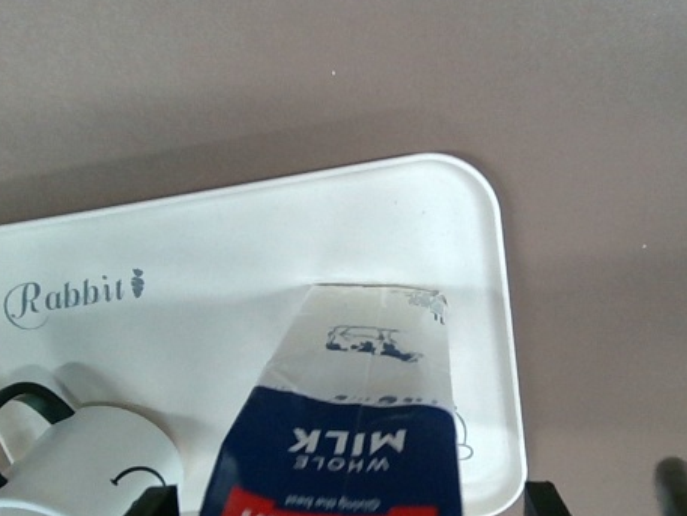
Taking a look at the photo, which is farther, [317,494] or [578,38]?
[578,38]

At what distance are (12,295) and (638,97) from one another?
0.34 meters

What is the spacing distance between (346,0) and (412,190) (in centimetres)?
8.9

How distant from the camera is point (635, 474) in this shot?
1.072ft

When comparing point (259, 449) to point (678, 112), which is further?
point (678, 112)

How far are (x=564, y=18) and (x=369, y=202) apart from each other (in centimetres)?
12.0

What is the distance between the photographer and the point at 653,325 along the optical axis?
29.3 cm

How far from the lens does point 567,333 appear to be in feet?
0.99

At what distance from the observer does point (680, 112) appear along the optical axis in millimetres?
257

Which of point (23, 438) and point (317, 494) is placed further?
point (23, 438)

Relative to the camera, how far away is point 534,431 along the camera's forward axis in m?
0.33

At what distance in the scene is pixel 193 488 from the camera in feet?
1.17

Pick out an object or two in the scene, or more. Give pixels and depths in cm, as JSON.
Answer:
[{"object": "milk", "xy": [334, 506], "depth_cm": 14.6}, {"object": "tray", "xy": [208, 250], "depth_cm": 30.6}, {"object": "cup", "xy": [72, 482], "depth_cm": 28.2}]

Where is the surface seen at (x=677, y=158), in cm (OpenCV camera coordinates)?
(15.8, -4.7, 26.4)

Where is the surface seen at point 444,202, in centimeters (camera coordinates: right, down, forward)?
(4.9, -2.7, 28.1)

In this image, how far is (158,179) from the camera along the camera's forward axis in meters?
0.30

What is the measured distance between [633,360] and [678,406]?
42mm

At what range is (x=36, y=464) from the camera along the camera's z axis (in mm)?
293
